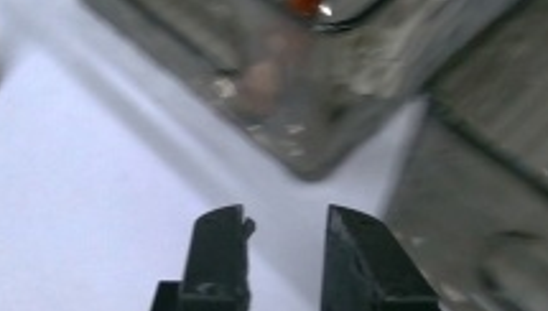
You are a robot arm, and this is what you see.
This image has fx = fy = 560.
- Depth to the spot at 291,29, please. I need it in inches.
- About 5.9 inches.
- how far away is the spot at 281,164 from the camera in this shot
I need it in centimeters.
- About 20.5 centimeters.
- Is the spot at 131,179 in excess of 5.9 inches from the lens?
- Yes.
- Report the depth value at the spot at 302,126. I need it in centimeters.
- About 17.8 centimeters.
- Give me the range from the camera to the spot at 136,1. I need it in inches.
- About 8.3 inches.
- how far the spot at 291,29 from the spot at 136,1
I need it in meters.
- About 0.087 meters.
